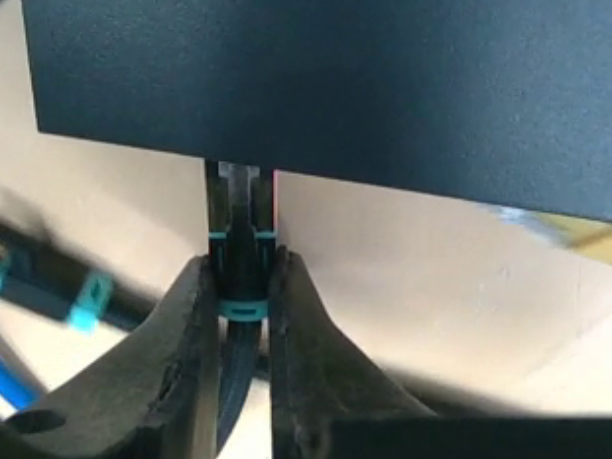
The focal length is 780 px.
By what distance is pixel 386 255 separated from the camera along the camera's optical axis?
0.15 metres

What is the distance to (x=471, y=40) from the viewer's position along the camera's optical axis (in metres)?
0.10

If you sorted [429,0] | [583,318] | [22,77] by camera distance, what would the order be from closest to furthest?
[429,0] < [22,77] < [583,318]

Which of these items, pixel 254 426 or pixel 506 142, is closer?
pixel 254 426

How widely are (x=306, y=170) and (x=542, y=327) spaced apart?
6.7 centimetres

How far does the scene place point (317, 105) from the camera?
11.1 centimetres

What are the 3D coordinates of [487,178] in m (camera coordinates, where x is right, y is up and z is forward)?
(0.027, 0.008, 0.118)

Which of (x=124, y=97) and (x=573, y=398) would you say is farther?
(x=573, y=398)

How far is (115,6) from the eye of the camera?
103mm

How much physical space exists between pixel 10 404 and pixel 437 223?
0.12 meters

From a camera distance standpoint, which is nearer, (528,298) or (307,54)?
(307,54)

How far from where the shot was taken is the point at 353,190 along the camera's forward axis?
140 millimetres

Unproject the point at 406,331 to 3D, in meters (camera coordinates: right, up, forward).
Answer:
(0.020, -0.021, 0.162)

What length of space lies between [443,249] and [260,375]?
2.60 inches

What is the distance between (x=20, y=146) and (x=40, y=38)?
4.1 cm

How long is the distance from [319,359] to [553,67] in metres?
0.05

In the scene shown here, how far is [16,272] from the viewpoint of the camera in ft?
0.51

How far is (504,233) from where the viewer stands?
5.64 inches

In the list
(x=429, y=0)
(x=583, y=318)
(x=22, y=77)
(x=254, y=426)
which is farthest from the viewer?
(x=583, y=318)

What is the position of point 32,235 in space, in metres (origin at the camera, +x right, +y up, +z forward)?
(-0.056, -0.001, 0.156)

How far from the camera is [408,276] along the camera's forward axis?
0.499ft

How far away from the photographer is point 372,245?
0.486 ft
